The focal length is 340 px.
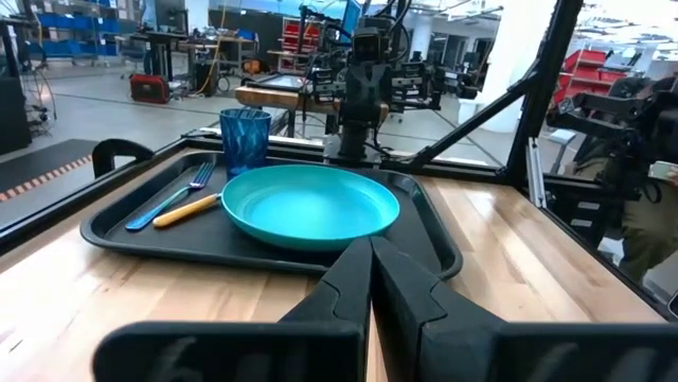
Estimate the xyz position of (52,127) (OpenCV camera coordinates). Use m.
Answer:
(-3.002, -0.684, 3.525)

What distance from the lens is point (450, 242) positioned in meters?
0.451

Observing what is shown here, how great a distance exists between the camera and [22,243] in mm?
378

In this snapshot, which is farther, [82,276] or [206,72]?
[206,72]

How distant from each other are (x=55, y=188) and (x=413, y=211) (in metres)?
2.772

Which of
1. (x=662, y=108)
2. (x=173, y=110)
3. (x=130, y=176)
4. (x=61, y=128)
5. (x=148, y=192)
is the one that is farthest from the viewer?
(x=173, y=110)

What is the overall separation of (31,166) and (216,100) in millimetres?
3297

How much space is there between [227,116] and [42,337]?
16.08 inches

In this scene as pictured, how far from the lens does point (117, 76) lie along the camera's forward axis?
20.019 feet

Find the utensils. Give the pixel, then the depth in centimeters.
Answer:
(189,211), 46.9 centimeters

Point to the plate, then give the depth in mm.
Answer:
[308,205], 536 mm

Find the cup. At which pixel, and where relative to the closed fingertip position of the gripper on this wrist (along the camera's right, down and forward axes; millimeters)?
(245, 136), offset (-171, -115, 466)

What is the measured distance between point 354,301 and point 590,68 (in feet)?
22.653

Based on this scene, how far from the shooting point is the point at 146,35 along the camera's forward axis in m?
5.144

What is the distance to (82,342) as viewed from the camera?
10.75 inches

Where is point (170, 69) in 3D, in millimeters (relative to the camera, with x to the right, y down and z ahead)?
(-2742, -1988, 5454)

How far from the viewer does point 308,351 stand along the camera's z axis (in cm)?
3.6

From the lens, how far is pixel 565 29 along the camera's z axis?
2.054 ft

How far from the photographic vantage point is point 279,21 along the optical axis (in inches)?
215.80
